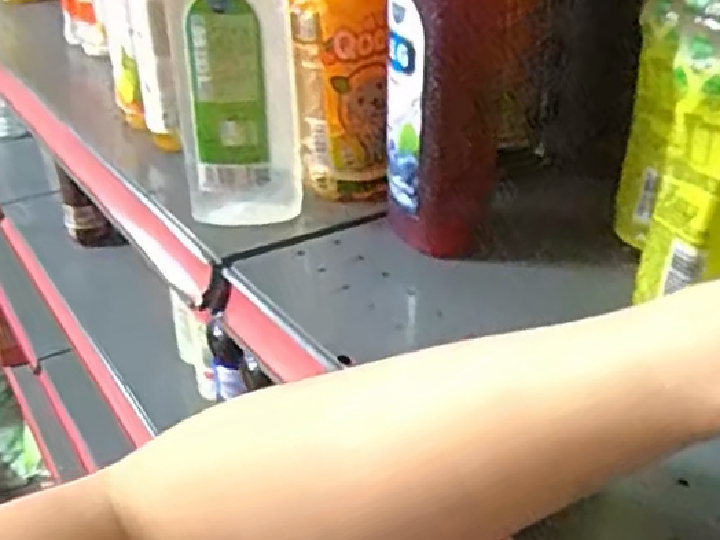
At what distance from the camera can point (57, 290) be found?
1.27 meters

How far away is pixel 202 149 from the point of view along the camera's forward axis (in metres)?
0.52

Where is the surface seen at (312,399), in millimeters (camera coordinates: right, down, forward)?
(-17, 47, 318)

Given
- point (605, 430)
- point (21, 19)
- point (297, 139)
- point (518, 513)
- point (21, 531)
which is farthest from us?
point (21, 19)

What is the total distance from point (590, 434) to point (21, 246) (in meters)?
1.16

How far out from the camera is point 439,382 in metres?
0.29

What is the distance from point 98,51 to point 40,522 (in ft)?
2.35

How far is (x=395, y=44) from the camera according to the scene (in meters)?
0.45

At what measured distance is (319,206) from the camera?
565 millimetres

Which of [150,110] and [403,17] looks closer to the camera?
[403,17]

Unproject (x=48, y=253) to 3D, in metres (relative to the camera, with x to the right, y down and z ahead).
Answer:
(-0.440, -0.023, 1.227)

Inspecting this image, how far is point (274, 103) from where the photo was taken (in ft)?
1.74

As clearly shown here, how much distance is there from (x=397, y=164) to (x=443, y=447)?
231 mm

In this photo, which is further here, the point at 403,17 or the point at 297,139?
the point at 297,139

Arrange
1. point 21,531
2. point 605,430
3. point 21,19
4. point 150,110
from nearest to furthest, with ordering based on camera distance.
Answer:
point 605,430 < point 21,531 < point 150,110 < point 21,19

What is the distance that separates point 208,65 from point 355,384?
242 millimetres

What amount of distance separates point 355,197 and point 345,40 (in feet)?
0.33

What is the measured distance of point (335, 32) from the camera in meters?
0.51

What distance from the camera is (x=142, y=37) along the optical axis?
24.52 inches

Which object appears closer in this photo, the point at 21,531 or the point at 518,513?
the point at 518,513

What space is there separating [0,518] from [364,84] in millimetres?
319

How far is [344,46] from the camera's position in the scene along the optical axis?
0.51 metres

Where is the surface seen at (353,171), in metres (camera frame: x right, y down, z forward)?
(-0.004, -0.063, 0.552)
